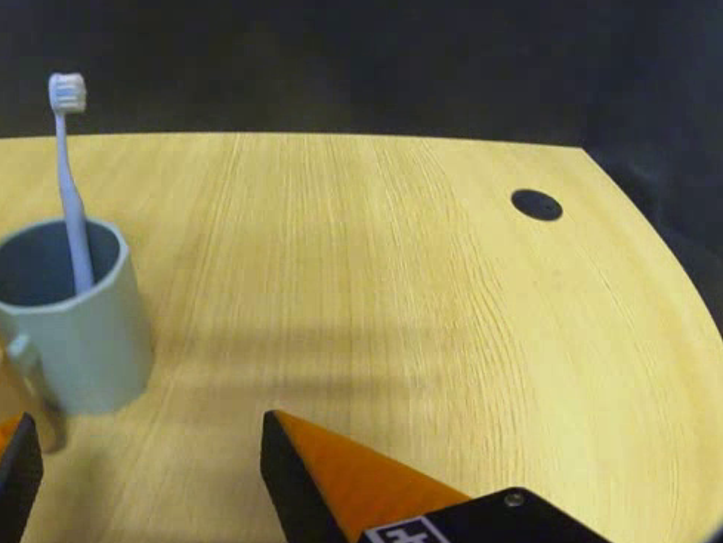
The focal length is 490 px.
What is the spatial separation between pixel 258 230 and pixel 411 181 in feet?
0.564

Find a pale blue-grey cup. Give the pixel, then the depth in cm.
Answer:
[67, 314], 17.6 cm

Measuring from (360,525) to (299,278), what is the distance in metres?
0.269

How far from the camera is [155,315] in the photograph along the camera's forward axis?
30.5cm

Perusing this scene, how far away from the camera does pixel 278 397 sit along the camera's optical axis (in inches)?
10.78

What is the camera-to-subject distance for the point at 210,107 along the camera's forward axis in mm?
478

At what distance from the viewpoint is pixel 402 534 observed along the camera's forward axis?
8.5cm

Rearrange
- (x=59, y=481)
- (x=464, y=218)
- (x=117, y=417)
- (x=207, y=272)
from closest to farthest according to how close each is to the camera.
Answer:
(x=59, y=481), (x=117, y=417), (x=207, y=272), (x=464, y=218)

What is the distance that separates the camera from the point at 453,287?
363mm

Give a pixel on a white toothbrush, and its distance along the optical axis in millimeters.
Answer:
(77, 238), 206 millimeters

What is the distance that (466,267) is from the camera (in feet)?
1.249

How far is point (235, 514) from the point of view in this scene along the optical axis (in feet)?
0.701

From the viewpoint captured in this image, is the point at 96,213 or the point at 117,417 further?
the point at 96,213

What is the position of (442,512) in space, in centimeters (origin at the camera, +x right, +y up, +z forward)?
(2.5, -5.9, 9.3)

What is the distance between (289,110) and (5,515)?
0.494 metres

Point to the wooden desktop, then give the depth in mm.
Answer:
(374,270), 367 mm

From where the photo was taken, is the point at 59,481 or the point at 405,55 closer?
the point at 59,481

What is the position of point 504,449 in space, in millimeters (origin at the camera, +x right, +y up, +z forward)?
(100, -118, 264)

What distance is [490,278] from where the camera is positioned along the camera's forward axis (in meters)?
0.374

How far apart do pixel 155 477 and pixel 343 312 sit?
172mm
